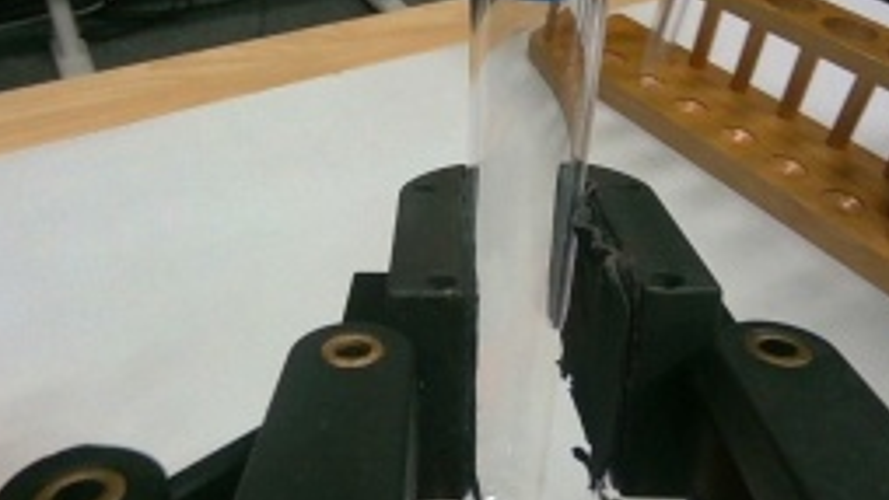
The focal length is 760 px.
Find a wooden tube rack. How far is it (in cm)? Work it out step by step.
Pixel: (876, 215)
Edges: (753, 201), (841, 7)
Size in pixels = sqrt((841 - 753)^2 + (201 - 7)^2) = 213 px
True size: about 9.1 cm
Distance = focal length * true size / size in pixels = 760 * 9.1 / 213 = 32.5 cm
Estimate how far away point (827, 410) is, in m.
0.064
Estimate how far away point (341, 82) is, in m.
0.421
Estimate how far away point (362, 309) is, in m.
0.087
